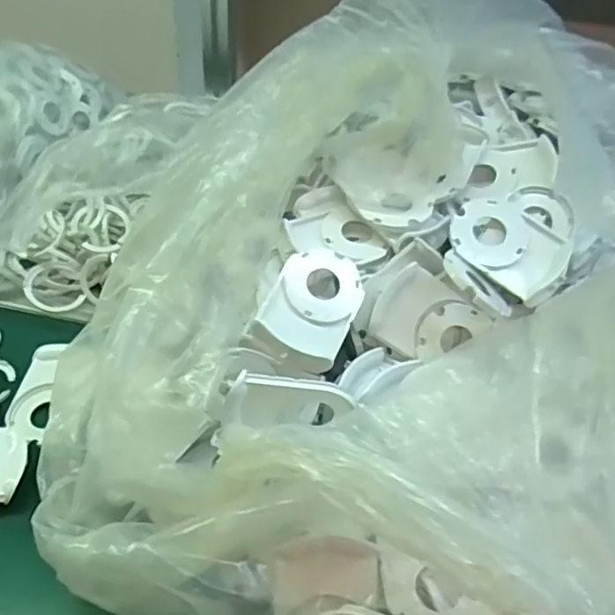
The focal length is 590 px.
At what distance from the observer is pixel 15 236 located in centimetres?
50.7

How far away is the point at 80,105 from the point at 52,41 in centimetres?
153.0

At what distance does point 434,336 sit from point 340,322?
0.223ft

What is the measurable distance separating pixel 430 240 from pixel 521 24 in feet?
0.912

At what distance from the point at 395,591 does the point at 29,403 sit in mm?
303

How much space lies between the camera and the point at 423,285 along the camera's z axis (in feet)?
1.322

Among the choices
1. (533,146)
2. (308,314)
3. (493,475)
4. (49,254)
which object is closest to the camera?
(493,475)

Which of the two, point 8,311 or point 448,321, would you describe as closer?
point 448,321

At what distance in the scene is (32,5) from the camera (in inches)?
71.90

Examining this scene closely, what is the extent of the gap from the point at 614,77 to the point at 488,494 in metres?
0.469

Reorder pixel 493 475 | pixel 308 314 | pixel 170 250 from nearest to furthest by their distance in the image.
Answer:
pixel 493 475 < pixel 170 250 < pixel 308 314

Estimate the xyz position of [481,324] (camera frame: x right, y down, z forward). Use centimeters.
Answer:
(12.0, 1.2, 40.4)

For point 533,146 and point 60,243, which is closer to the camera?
point 533,146

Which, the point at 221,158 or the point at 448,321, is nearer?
the point at 221,158

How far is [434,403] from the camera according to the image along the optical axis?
0.328m

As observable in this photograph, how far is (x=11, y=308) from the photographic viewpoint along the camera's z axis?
53.8 centimetres

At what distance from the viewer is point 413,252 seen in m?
0.417

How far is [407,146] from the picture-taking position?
1.500ft

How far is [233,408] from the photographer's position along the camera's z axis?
362 mm

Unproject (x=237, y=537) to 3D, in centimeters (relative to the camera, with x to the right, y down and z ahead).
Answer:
(-3.8, 12.5, 31.9)

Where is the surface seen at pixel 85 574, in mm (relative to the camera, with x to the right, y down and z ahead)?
(-108, 130, 285)

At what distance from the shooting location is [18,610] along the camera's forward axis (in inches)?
13.41
